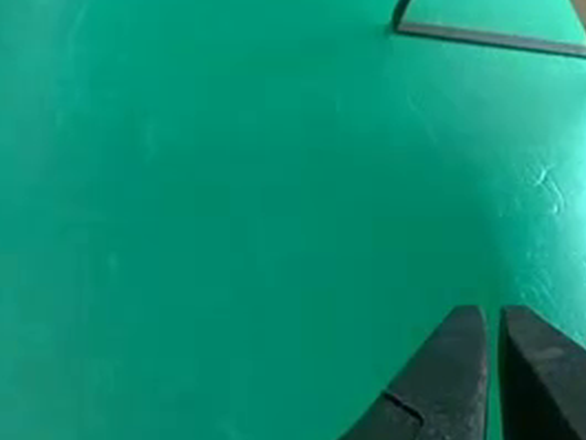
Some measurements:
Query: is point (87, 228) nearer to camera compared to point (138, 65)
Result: Yes
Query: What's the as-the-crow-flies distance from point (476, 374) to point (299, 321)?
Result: Measured in 3D, the distance from point (476, 374) to point (299, 321) is 249 mm.
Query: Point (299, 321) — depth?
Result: The distance from the camera to point (299, 321) is 326 mm.
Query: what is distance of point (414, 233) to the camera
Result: Looking through the camera, point (414, 233) is about 370 mm away.
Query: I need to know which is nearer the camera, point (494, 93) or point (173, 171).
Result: Between point (494, 93) and point (173, 171), the lens is nearest to point (173, 171).
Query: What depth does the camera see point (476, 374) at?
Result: Point (476, 374) lies at roughly 79 mm from the camera.
